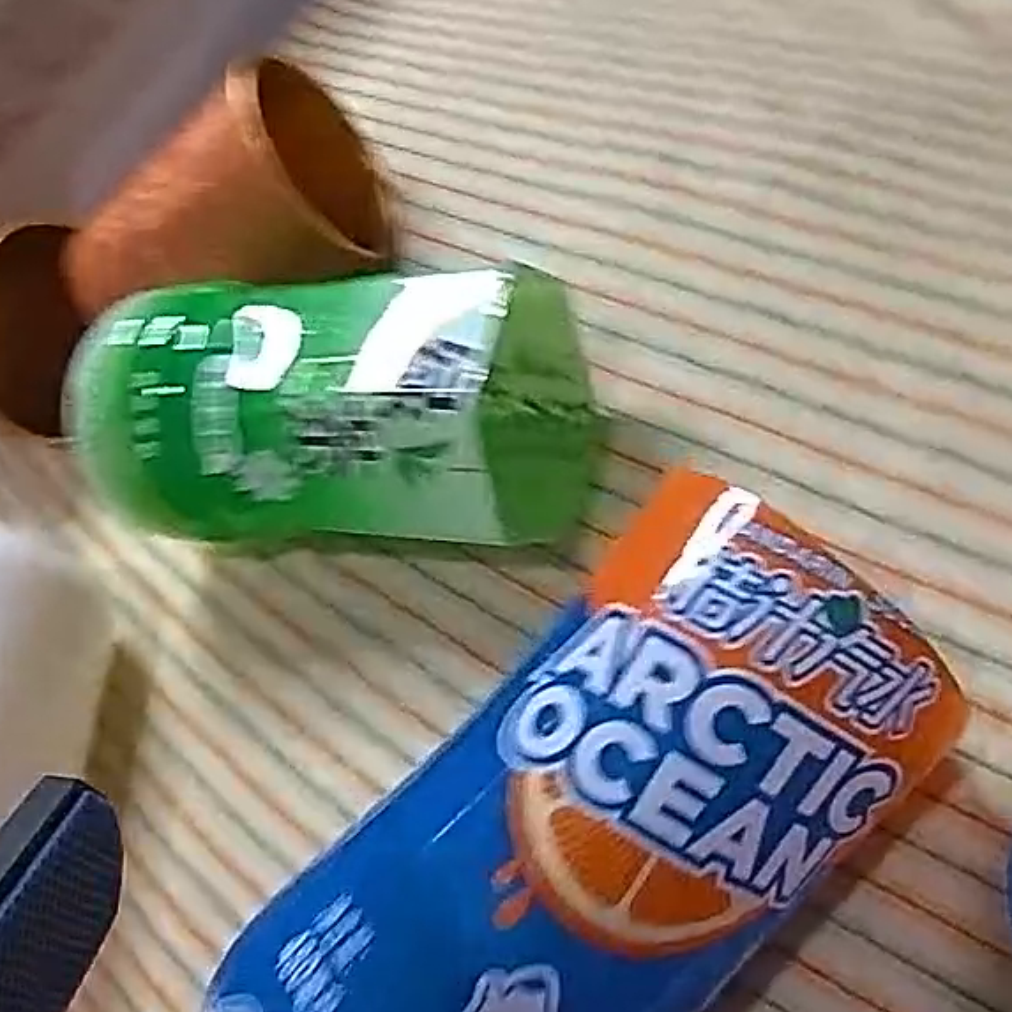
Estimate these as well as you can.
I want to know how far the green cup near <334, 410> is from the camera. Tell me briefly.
About 21.2 cm from the camera.

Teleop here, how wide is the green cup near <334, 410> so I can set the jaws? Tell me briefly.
It measures about 5.6 cm.

